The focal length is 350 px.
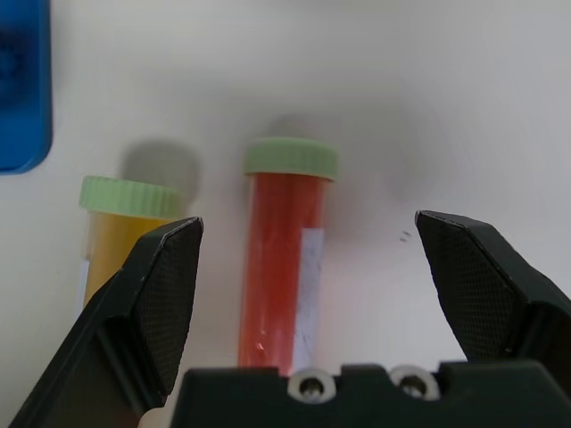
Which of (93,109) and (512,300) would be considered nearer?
(512,300)

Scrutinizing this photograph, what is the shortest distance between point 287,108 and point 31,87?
104mm

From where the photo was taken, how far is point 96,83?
0.147 metres

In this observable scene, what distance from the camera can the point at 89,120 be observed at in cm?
14.7

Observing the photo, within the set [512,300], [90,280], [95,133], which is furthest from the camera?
[95,133]

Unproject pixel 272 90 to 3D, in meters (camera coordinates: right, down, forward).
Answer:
(-0.004, -0.049, 0.140)

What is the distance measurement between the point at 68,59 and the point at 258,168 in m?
0.102

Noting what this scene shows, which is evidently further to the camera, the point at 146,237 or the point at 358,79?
the point at 358,79

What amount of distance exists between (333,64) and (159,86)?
2.81 inches

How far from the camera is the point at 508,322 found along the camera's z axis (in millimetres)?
65

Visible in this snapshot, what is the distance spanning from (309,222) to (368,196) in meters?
0.030

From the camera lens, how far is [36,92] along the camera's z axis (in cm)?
14.1

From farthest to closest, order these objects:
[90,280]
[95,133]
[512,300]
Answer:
[95,133], [90,280], [512,300]

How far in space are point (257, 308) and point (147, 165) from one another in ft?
0.241

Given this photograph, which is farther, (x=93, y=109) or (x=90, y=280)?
(x=93, y=109)

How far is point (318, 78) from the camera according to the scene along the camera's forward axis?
0.139 meters

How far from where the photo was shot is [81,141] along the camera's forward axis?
0.483ft

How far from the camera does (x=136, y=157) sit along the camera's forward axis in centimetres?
14.4

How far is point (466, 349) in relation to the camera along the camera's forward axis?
8.0 cm

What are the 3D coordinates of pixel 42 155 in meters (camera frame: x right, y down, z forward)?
(-0.101, -0.025, 0.146)

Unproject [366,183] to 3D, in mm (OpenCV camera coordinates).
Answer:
(32, -12, 135)

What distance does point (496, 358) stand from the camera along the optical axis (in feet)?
0.225
